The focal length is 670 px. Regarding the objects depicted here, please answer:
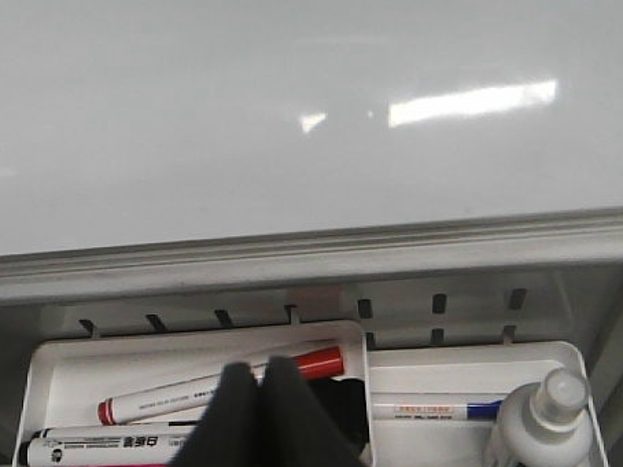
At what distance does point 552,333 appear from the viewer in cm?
38.0

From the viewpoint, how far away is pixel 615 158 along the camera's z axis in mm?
228

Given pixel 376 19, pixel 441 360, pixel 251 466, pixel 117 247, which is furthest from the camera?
pixel 441 360

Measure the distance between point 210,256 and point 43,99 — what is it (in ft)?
0.276

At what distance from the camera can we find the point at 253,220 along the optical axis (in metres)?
0.243

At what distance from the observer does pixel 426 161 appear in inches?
9.21

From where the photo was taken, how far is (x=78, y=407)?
1.264ft

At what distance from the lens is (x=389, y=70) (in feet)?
0.752

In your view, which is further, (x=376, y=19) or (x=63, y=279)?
(x=63, y=279)

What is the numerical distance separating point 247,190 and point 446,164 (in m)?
0.070

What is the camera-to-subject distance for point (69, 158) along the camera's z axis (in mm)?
245

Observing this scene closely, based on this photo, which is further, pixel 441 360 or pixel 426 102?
pixel 441 360

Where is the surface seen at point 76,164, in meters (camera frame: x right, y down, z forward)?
(-0.088, -0.026, 0.245)

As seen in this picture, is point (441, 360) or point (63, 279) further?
point (441, 360)

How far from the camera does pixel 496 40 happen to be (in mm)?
225

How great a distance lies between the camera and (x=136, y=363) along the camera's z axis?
0.400 meters

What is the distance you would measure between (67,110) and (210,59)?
0.057 m

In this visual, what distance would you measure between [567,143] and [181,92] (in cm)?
13.2

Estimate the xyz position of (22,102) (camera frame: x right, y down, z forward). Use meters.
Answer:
(-0.106, -0.048, 0.242)

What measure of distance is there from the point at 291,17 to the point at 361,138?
1.87 inches

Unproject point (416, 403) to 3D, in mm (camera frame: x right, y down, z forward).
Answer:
(58, 94, 379)

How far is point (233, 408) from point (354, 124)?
155mm

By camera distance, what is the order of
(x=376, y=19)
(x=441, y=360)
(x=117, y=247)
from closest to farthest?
(x=376, y=19)
(x=117, y=247)
(x=441, y=360)
